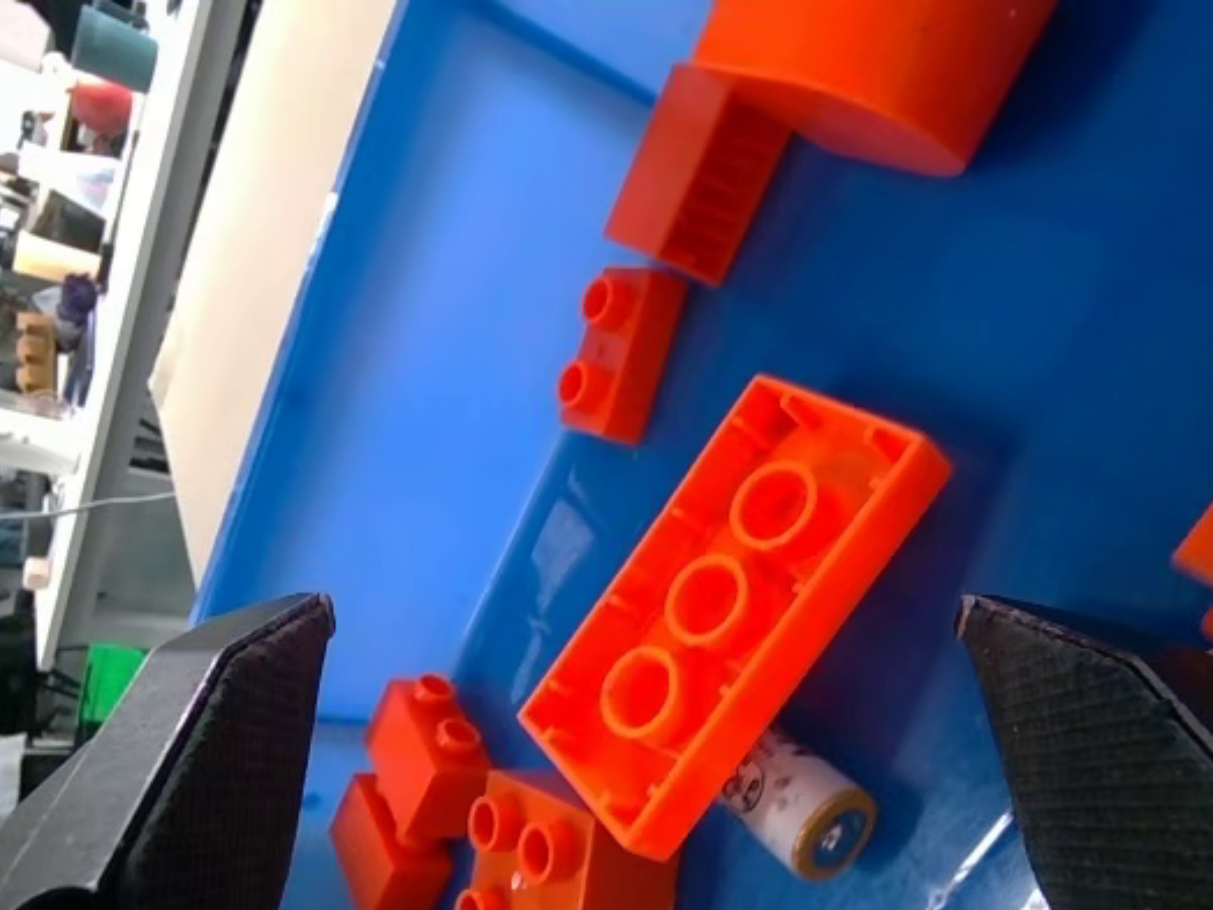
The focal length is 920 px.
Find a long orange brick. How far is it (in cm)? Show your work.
Position in the image: (739, 614)
Opposite edges: (585, 800), (862, 412)
Apparent span = sqrt((862 - 585)^2 + (800 - 412)^2) = 477 px
Physical span: about 6.3 cm
Distance = focal length * physical span / apparent span = 920 * 6.3 / 477 = 12.2 cm
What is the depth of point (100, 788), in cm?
6.5
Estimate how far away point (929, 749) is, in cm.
11.8
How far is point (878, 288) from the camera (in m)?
0.14
